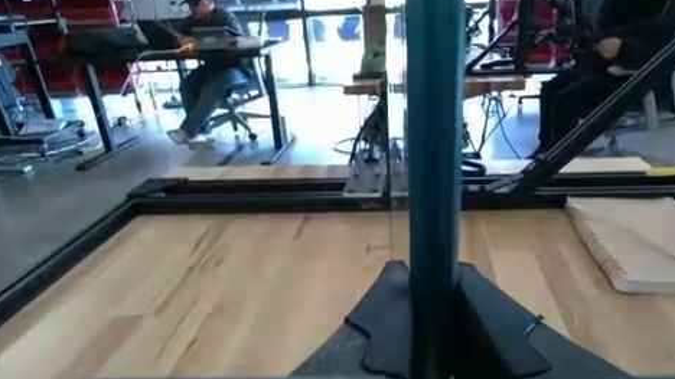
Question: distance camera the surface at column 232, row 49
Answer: That's 3434 mm.

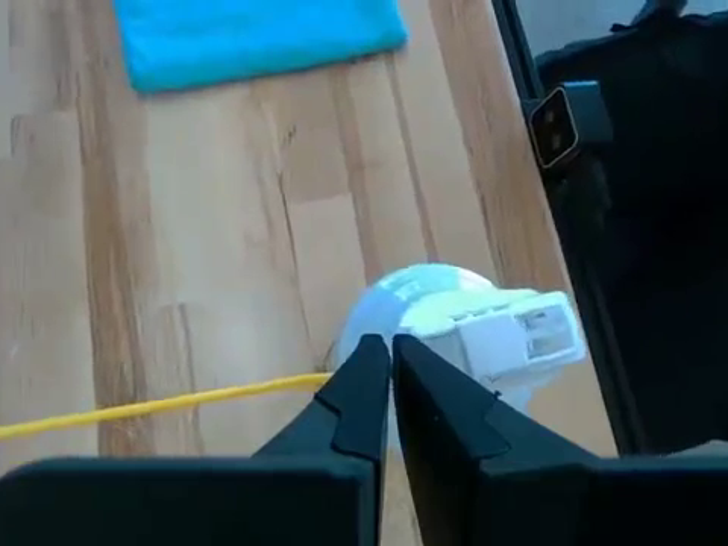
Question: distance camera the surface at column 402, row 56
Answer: That's 385 mm.

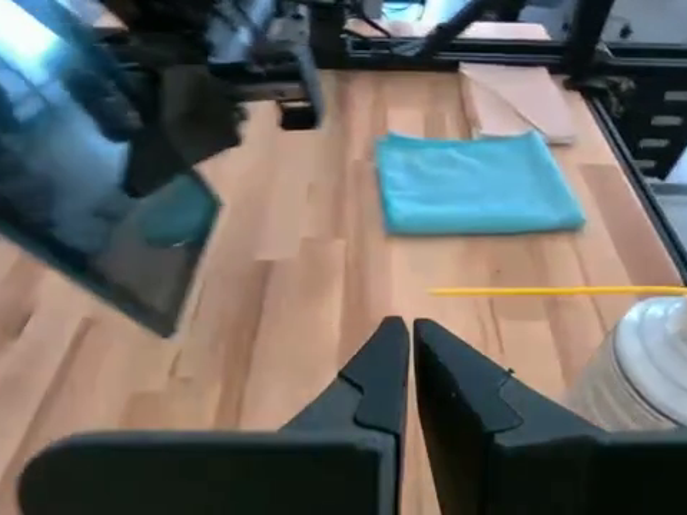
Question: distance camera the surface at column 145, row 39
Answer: That's 284 mm.

